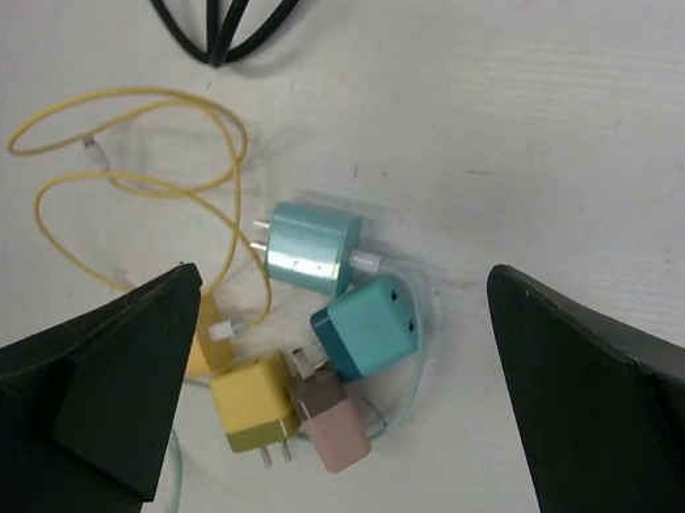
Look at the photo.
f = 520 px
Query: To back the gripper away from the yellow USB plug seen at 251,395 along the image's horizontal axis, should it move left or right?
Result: Right
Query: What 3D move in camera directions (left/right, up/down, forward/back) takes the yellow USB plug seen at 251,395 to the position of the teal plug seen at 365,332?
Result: Right 6.2 cm, up 4.0 cm, back 2.3 cm
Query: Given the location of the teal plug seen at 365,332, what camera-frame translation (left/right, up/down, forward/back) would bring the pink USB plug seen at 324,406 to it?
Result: Right 2.1 cm, up 3.8 cm, back 0.2 cm
